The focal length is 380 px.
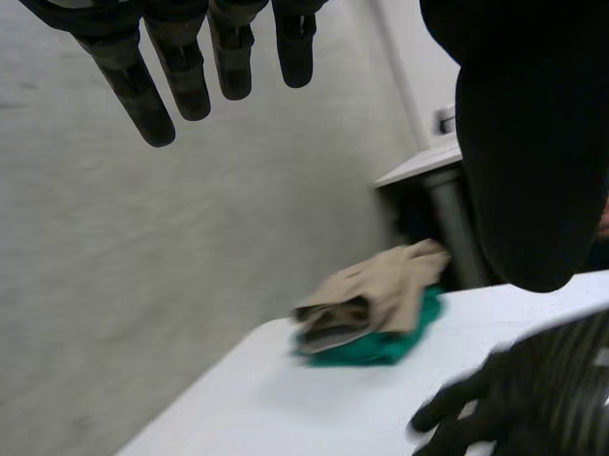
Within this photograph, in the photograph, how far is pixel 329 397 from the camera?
1.692 ft

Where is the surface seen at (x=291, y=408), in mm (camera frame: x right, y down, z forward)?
(-17, 251, 525)

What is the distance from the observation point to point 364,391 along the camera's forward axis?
1.636 feet

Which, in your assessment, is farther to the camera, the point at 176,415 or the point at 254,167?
the point at 254,167

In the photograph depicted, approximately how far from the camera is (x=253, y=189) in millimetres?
1029

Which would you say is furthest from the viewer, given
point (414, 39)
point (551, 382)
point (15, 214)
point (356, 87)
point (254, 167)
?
point (414, 39)

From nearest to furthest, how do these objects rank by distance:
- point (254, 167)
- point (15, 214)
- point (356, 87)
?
point (15, 214) < point (254, 167) < point (356, 87)

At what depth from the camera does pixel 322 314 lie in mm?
586

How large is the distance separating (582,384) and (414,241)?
1.757 metres

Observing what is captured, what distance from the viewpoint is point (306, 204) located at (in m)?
1.229

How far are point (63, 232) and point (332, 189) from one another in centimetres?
94.3

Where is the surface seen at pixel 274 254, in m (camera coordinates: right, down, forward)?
(-0.082, 0.072, 1.040)

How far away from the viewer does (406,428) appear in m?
0.407

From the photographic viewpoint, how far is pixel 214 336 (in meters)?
0.809

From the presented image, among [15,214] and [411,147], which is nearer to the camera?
[15,214]

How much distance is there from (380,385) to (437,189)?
1280 millimetres

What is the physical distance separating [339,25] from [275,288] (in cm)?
143.7

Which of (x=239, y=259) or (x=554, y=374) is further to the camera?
(x=239, y=259)

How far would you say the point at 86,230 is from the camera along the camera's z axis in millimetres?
641

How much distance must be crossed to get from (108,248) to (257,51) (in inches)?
32.13

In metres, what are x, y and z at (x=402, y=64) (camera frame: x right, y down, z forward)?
(0.625, -1.046, 2.421)

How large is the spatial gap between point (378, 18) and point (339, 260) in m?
1.830

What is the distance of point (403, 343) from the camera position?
20.99 inches
